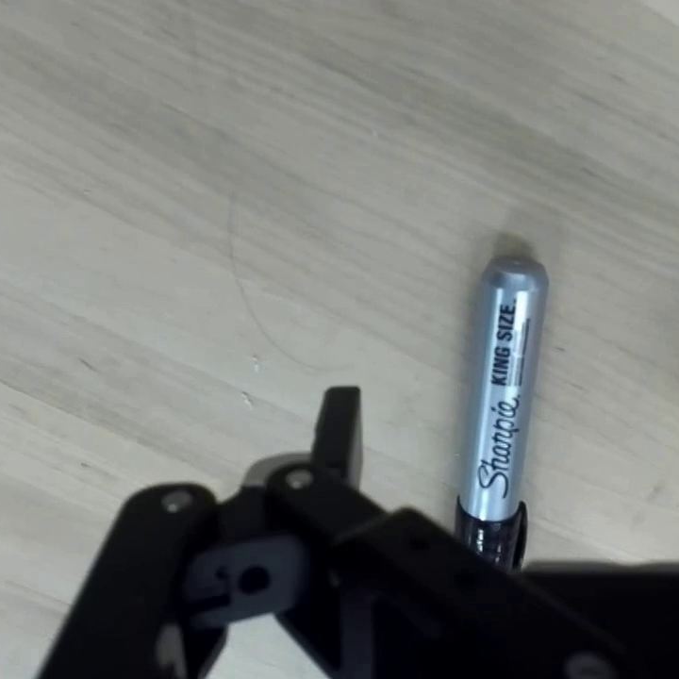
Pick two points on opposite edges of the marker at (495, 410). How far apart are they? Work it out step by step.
True span ~ 2.1 cm
Edge pixels: (466, 408), (529, 414)
Apparent span = sqrt((529 - 466)**2 + (414 - 408)**2) = 63 px
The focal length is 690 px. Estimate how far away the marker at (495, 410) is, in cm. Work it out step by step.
Distance from the camera = focal length * true span / apparent span = 690 * 2.1 / 63 = 23.0 cm
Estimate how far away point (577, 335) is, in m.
0.23
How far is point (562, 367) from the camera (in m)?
0.24
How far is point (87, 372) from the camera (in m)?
0.26
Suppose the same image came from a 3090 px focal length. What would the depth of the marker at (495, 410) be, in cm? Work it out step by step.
Distance from the camera = focal length * true span / apparent span = 3090 * 2.1 / 63 = 103.0 cm
